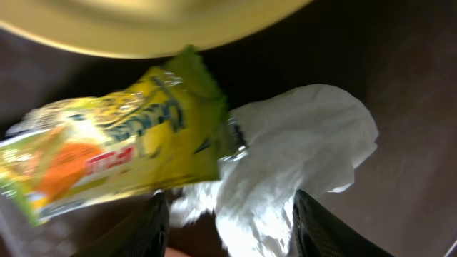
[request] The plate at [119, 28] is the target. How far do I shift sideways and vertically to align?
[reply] 3.9 centimeters left / 6.9 centimeters up
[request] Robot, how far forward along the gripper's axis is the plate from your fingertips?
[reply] approximately 1.9 centimeters
